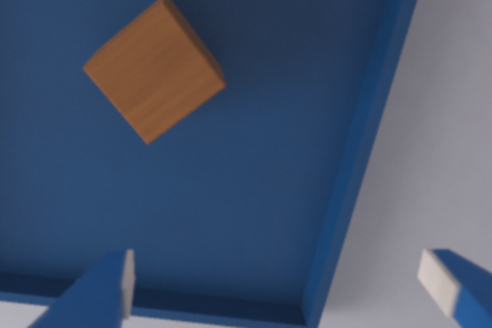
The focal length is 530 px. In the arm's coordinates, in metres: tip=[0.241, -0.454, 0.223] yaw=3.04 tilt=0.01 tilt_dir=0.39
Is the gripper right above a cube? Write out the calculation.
Cube: pixel (156, 70)
Spot straight below the gripper: (227, 97)
Offset right in the picture: about -0.037 m
Offset up in the picture: about 0.024 m
Picture right, in the arm's axes = (cos(yaw), sin(yaw)) = (cos(3.04), sin(3.04)) = (-0.995, 0.101)
Picture up, in the arm's axes = (-sin(yaw), cos(yaw)) = (-0.101, -0.995)
Move = offset right * picture right + offset up * picture up = -0.037 * (-0.995, 0.101) + 0.024 * (-0.101, -0.995) = (0.034, -0.028) m
New position = tip + move = (0.241, -0.454) + (0.034, -0.028) = (0.275, -0.482) m
Length of the move = sqrt(0.034^2 + (-0.028)^2) = 0.044 m
Lined up (within 0.02 m)? 0.044 >= 0.02, so no
